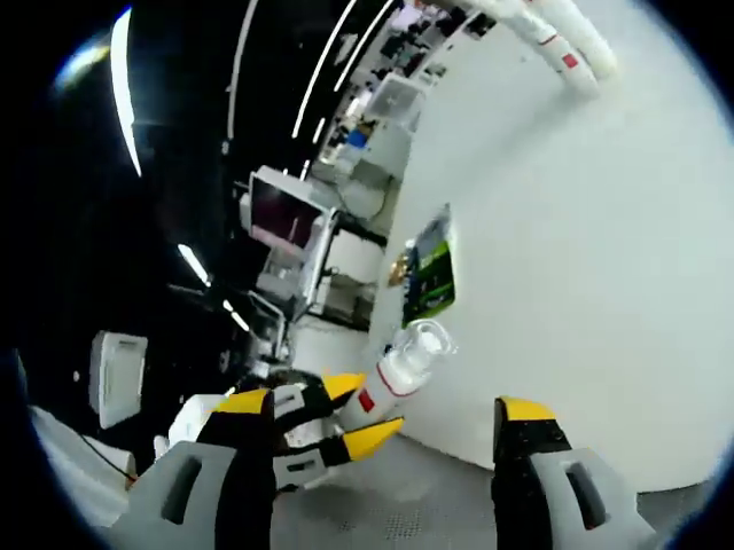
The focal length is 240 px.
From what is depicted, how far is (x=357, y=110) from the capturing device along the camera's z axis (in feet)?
13.159

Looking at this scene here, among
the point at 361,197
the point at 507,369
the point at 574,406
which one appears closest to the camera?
the point at 574,406

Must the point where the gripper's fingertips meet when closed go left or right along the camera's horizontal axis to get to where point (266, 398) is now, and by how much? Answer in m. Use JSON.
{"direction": "left", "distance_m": 0.065}

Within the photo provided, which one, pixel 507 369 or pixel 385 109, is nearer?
pixel 507 369

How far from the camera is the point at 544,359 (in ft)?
0.443

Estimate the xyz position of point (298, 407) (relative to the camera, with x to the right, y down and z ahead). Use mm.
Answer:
(-69, 100, 176)

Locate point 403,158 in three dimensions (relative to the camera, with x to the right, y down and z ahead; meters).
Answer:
(0.235, -1.449, 2.470)

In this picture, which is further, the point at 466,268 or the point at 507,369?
the point at 466,268

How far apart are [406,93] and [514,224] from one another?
1.799 meters

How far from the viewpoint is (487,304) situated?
20.7 centimetres

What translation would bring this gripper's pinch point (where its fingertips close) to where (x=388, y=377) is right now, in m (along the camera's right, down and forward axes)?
(-0.008, -0.002, 0.009)

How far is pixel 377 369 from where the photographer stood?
0.145m

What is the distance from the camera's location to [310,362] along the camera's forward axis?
1602mm

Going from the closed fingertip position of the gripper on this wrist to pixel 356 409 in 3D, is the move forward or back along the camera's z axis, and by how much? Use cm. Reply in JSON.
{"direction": "forward", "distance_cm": 3.3}

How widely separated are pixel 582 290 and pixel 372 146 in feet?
9.125

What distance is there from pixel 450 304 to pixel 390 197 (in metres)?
3.327

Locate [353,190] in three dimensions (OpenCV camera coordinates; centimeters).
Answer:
(-41.6, -140.8, 335.1)

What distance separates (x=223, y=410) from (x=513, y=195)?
0.287 metres

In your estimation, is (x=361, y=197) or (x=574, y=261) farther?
(x=361, y=197)

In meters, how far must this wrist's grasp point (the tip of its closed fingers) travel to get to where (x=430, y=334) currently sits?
0.033

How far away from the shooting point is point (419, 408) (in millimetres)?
241

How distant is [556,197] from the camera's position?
0.524ft

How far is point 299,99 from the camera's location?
3490mm

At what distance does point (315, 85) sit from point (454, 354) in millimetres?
5367

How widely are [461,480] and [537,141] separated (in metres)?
0.346

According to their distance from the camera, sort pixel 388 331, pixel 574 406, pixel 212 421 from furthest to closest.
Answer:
pixel 388 331
pixel 574 406
pixel 212 421

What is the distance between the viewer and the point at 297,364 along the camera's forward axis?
5.138ft
